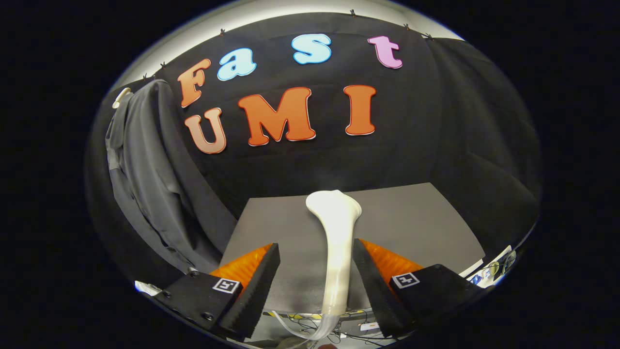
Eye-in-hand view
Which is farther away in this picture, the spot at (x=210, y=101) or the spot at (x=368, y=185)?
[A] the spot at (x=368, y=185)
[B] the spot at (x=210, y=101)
A
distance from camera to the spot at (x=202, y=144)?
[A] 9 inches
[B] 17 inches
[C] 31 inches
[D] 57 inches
C
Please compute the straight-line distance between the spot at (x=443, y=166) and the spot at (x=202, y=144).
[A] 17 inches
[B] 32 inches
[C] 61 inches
C
